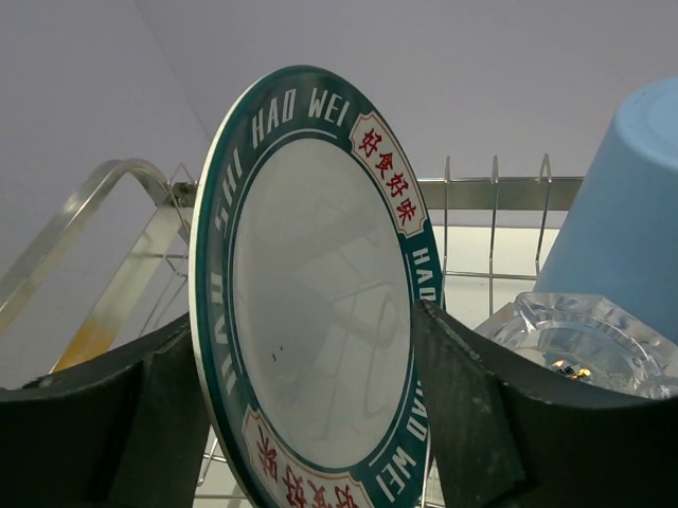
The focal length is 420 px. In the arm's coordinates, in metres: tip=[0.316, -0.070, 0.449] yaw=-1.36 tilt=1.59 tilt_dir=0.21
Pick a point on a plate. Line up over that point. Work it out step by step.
Plate: pixel (314, 254)
Going straight down, the gripper lands at: (337, 353)
Error right in the picture: about -0.006 m
Error up in the picture: about 0.030 m
Picture right, in the arm's axes = (cos(yaw), sin(yaw)) = (cos(-1.36), sin(-1.36)) = (0.209, -0.978)
Picture up, in the arm's axes = (-sin(yaw), cos(yaw)) = (0.978, 0.209)
Move = error right * picture right + error up * picture up = -0.006 * (0.209, -0.978) + 0.030 * (0.978, 0.209) = (0.028, 0.012) m
Goal = tip + move = (0.316, -0.070) + (0.028, 0.012) = (0.344, -0.058) m
Distance to move = sqrt(0.028^2 + 0.012^2) = 0.030 m
Lined up to begin with (within 0.02 m)? 0.030 >= 0.02, so no
